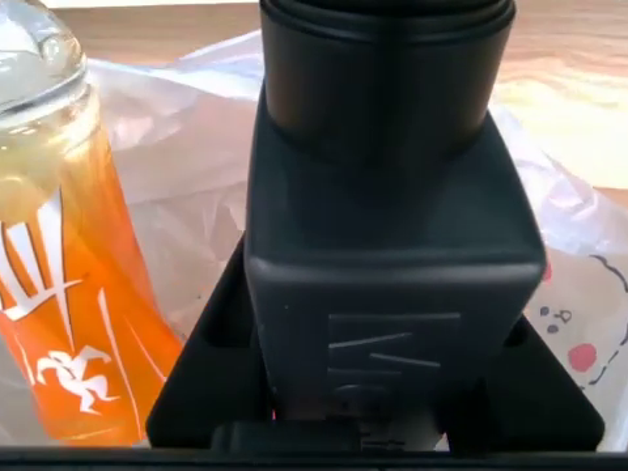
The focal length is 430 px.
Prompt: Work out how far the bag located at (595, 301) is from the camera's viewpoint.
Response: 16.3 cm

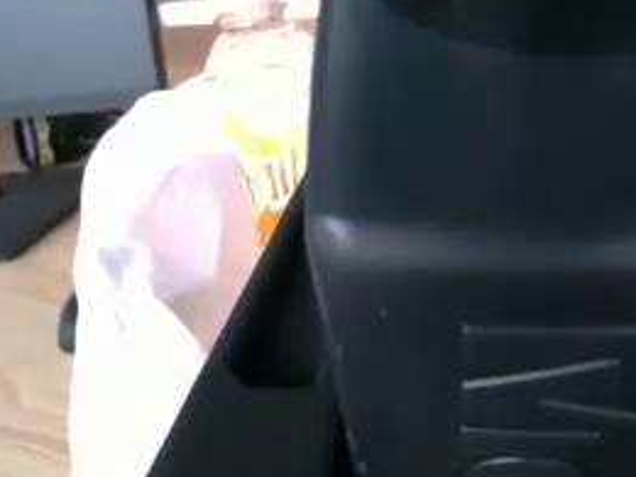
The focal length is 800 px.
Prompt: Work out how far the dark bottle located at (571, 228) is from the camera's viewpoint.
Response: 5.2 cm

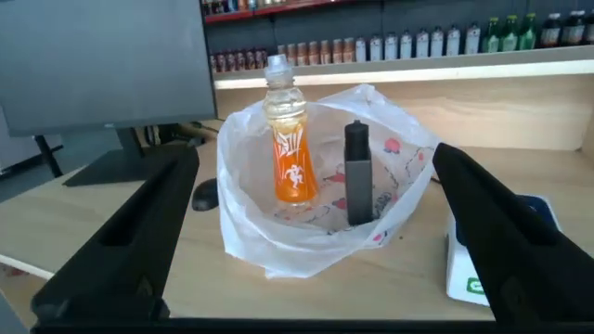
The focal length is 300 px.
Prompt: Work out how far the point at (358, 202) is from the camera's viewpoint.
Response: 43.2 cm

